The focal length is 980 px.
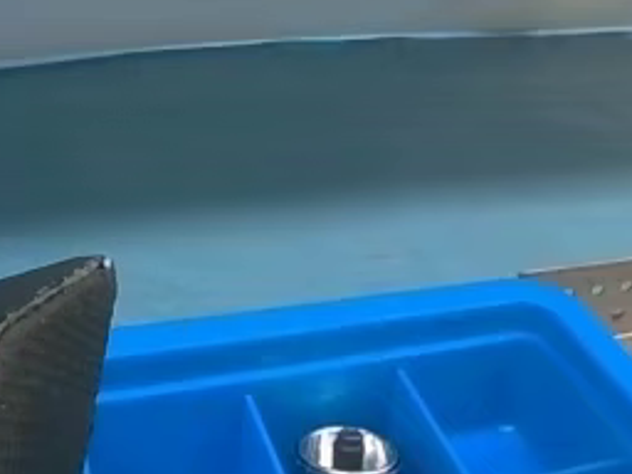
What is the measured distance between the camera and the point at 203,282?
0.418m

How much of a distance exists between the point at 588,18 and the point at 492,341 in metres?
0.460

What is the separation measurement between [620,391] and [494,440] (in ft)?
0.178

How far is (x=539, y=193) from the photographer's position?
20.22 inches

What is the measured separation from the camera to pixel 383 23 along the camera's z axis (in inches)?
25.61

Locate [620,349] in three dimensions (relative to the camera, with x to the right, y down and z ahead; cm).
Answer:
(9.9, 3.7, 31.2)

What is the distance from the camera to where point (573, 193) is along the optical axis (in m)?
0.517

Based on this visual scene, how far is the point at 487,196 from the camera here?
506 millimetres

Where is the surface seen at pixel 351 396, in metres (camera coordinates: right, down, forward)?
(0.012, 0.052, 0.315)

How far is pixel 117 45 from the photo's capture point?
1.935ft

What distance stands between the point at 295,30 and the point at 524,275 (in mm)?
302

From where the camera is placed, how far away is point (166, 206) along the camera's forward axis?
1.543ft

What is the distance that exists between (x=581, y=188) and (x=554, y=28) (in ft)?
0.756

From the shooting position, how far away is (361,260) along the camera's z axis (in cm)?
44.3

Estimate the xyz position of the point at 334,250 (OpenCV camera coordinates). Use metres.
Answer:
(0.009, 0.007, 0.450)

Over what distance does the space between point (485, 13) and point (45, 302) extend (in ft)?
2.065

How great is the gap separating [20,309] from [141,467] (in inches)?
8.83

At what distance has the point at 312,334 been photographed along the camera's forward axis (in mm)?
310
